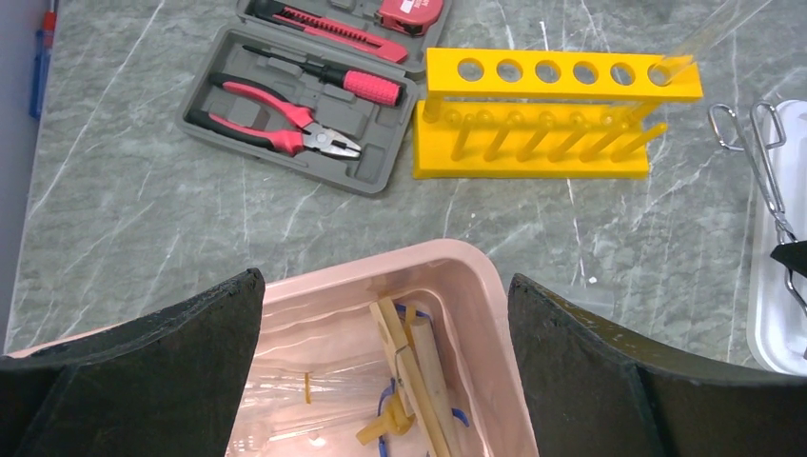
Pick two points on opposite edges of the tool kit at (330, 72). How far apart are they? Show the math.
True size ≈ 20.0 cm
Edges: (219, 33), (415, 103)
Size in pixels = sqrt((415 - 219)^2 + (103 - 33)^2) = 208 px
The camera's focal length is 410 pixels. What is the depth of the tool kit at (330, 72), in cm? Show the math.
Distance = focal length * true size / size in pixels = 410 * 20.0 / 208 = 39.4 cm
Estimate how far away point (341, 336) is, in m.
0.353
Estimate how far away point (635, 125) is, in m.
0.408
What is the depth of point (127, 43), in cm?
40.9
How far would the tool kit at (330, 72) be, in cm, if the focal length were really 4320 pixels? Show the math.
Distance = focal length * true size / size in pixels = 4320 * 20.0 / 208 = 415.4 cm
